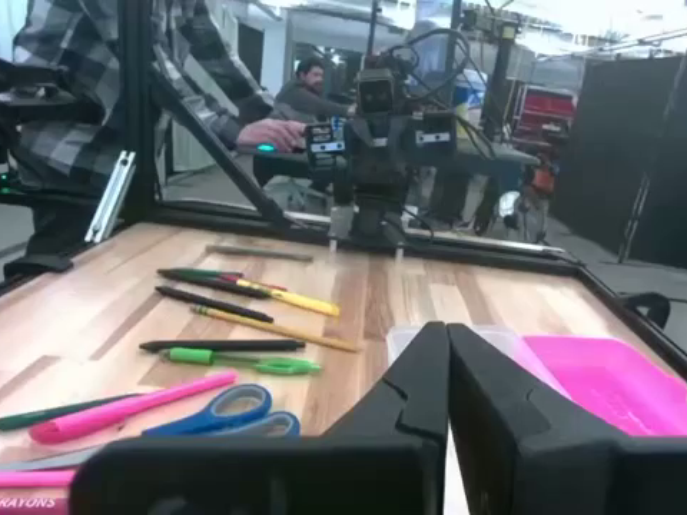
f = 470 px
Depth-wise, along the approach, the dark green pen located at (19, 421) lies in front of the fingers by 154 millimeters.
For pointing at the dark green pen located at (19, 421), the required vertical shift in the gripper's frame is down.
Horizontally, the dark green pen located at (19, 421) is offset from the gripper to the left.
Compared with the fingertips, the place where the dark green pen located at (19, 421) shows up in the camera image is lower.
